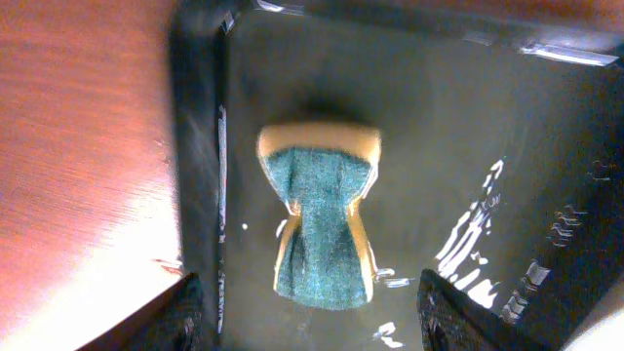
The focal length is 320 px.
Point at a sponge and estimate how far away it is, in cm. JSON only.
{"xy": [319, 156], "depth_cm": 14.2}
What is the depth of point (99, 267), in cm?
24.3
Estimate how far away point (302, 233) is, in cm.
16.1
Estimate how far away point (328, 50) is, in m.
0.140
